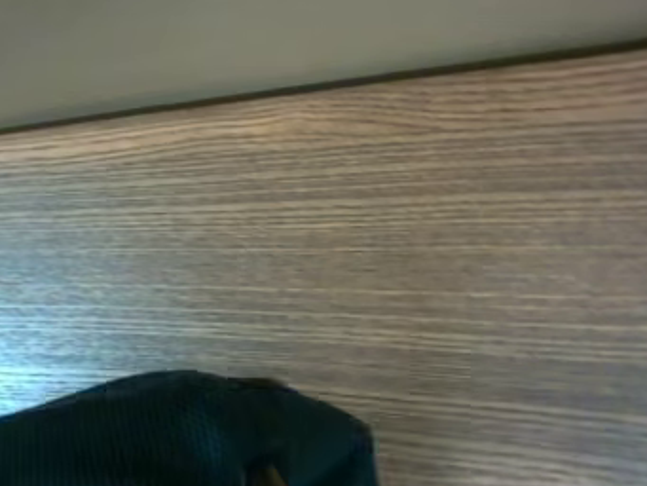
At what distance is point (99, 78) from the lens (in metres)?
0.217

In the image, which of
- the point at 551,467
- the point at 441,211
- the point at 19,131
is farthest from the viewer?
the point at 19,131

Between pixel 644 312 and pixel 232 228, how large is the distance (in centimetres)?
13.9

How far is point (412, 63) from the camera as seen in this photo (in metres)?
0.231

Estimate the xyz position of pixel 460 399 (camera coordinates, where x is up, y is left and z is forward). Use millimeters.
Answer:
(-51, -44, 211)

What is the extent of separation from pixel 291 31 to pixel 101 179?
0.100 metres

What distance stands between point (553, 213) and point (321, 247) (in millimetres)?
79

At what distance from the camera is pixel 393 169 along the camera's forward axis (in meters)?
0.232

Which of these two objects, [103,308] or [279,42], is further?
[103,308]

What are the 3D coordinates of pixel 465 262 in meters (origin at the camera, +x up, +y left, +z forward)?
(-0.007, -0.047, 0.222)

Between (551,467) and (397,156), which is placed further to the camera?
(397,156)

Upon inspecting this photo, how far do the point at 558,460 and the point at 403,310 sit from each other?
0.065 meters

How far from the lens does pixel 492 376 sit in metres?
0.212

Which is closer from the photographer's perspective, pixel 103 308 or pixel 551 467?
pixel 551 467

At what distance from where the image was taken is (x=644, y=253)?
0.218m

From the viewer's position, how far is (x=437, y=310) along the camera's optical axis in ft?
0.717

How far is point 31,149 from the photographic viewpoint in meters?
0.248

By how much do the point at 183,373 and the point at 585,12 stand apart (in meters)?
0.178

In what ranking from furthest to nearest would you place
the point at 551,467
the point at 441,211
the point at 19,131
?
the point at 19,131 > the point at 441,211 > the point at 551,467

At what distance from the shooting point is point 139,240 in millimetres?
234

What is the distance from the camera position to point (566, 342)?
21.3 cm

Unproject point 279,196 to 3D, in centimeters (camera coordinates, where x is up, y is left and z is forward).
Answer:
(1.8, 1.7, 23.3)
